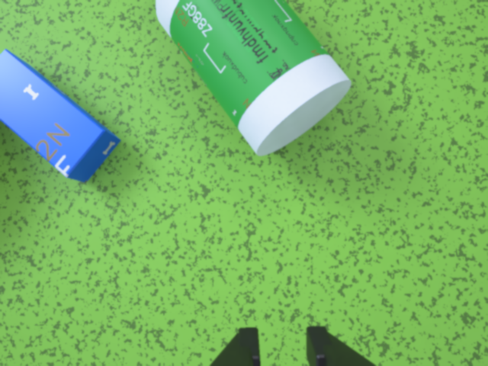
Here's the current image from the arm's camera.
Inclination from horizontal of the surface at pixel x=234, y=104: 59°
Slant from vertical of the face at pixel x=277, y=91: 77°
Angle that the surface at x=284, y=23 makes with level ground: 31°
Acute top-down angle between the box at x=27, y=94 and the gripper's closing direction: 40°
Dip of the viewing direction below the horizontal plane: 80°
